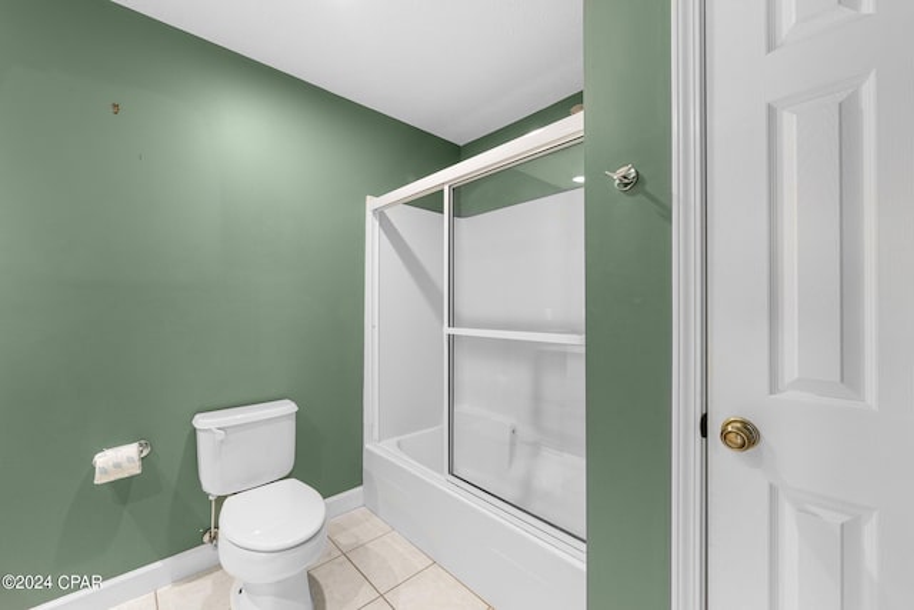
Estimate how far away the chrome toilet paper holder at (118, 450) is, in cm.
159.6
